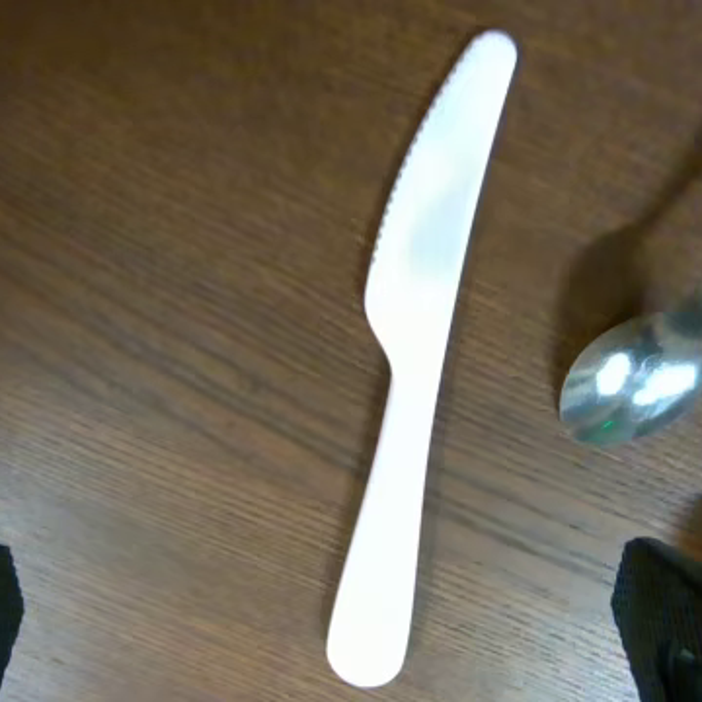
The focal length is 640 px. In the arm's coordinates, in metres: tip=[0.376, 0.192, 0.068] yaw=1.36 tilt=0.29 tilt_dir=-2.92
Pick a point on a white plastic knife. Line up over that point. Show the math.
White plastic knife: at (408, 371)
Spot straight below the gripper: (354, 423)
Offset right in the image ≈ 0.014 m
Offset up in the image ≈ 0.015 m
Image right, in the arm's axes = (cos(yaw), sin(yaw)) = (cos(1.36), sin(1.36)) = (0.209, 0.978)
Image up, in the arm's axes = (-sin(yaw), cos(yaw)) = (-0.978, 0.209)
Move = offset right × image right + offset up × image up = 0.014 × (0.209, 0.978) + 0.015 × (-0.978, 0.209) = (-0.012, 0.017) m
Target = tip + move = (0.376, 0.192) + (-0.012, 0.017) = (0.364, 0.209) m
Length of the move = √((-0.012)² + 0.017²) = 0.021 m
Lined up already (within 0.02 m)? 0.021 ≥ 0.02, so no
